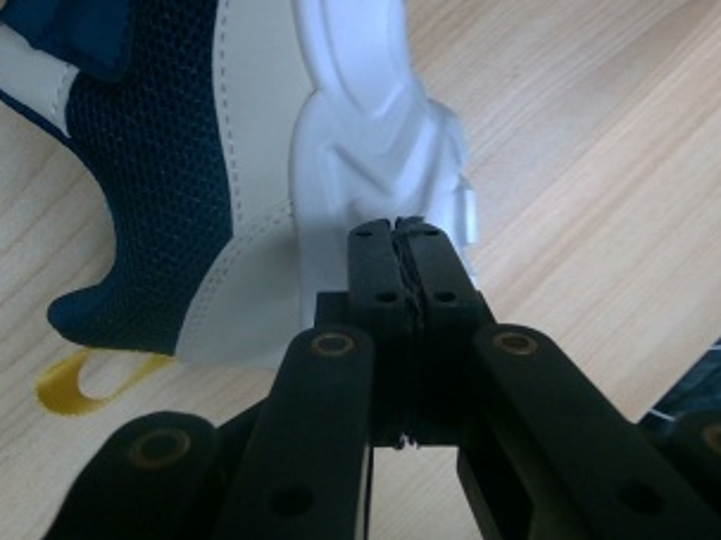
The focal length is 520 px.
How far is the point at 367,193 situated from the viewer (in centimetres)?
14.2

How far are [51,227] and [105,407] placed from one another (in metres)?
0.064

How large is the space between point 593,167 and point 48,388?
217 millimetres

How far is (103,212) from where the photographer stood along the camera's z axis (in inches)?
6.63

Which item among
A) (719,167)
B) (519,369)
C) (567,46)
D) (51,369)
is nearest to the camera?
(519,369)

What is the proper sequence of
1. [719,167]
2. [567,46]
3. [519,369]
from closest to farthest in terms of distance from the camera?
[519,369] → [567,46] → [719,167]

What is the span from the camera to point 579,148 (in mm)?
204

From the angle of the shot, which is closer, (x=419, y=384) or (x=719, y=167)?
(x=419, y=384)

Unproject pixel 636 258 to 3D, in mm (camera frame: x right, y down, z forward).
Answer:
(116, -5, 217)

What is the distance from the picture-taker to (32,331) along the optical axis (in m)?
0.168

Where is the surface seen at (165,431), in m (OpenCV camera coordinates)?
(-0.023, 0.019, 0.061)

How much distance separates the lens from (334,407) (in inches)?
2.53

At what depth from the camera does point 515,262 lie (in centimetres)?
20.4

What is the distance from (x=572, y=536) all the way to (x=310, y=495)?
26 millimetres

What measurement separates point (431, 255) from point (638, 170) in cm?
14.9

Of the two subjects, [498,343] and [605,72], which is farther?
[605,72]

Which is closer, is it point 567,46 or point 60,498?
point 60,498

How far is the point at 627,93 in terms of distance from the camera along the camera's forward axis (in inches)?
8.10

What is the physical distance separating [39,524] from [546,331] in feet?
0.659

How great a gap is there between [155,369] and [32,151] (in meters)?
0.081

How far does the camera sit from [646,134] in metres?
0.210

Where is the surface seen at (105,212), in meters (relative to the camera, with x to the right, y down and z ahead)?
(-0.083, -0.019, 0.168)

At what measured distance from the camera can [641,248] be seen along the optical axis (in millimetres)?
217
